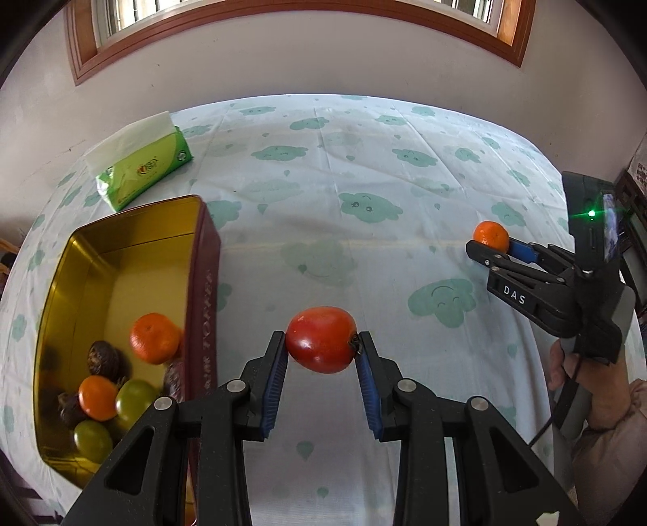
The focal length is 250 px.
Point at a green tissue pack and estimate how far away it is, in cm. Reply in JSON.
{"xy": [129, 174], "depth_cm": 22.4}
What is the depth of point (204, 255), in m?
0.168
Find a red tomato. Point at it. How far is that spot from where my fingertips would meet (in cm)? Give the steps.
Where the fingertips would meet: pixel (321, 340), depth ≈ 13.1 cm
Red tomato: pixel (320, 335), depth ≈ 10.2 cm
Ahead = object depth - fingertip depth = 10.2 - 13.1 = -2.9 cm
Right of the fingertips ≈ 0.0 cm
Down from the fingertips ≈ -1.0 cm
Total distance = sqrt(ahead^2 + right^2 + down^2) = sqrt((-2.9)^2 + 0.0^2 + (-1.0)^2) = 3.1 cm
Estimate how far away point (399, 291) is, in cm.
19.6
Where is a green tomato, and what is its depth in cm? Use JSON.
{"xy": [136, 395], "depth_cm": 11.4}
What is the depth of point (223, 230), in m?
0.223
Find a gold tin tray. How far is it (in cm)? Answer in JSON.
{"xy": [151, 258], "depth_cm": 20.3}
